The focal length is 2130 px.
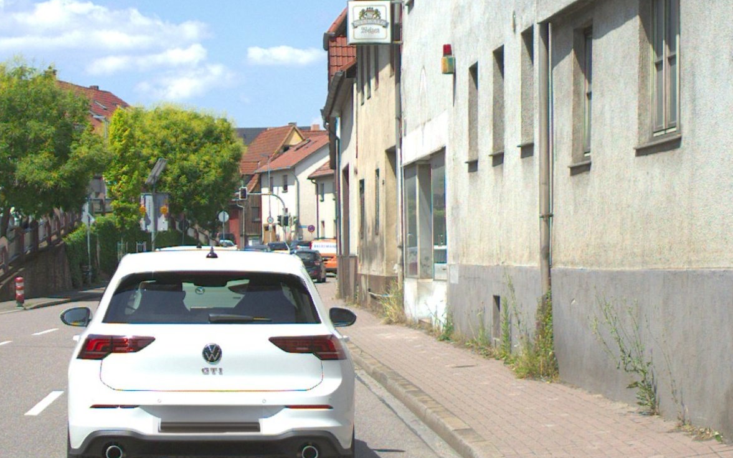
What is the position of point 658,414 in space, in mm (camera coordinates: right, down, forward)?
(2183, 1383, 16031)

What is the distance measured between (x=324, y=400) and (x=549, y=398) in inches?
252

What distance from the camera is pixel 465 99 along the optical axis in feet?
95.5

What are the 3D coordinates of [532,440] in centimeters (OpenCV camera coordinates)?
(117, 148, 1508)

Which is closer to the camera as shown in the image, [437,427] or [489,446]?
[489,446]

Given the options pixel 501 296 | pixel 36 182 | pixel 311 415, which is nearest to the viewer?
pixel 311 415

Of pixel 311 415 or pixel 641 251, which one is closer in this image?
pixel 311 415

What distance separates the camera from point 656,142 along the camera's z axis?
16374mm

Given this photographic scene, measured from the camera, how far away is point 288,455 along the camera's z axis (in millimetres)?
12057

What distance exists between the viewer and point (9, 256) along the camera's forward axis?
2432 inches

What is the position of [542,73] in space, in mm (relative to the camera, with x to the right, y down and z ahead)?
(1857, -1628, 22601)

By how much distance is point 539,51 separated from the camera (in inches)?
892

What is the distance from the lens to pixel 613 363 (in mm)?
17734

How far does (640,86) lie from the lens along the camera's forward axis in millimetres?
17027

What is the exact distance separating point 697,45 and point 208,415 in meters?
5.11

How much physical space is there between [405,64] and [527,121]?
1553 centimetres

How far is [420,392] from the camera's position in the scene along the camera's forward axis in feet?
66.2

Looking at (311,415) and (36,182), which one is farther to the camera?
(36,182)

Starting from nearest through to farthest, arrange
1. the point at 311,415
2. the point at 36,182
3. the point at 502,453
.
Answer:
the point at 311,415, the point at 502,453, the point at 36,182

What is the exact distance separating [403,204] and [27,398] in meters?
19.4

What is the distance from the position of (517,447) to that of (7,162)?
173 ft

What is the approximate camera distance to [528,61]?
77.1 ft

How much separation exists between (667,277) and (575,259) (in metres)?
4.15
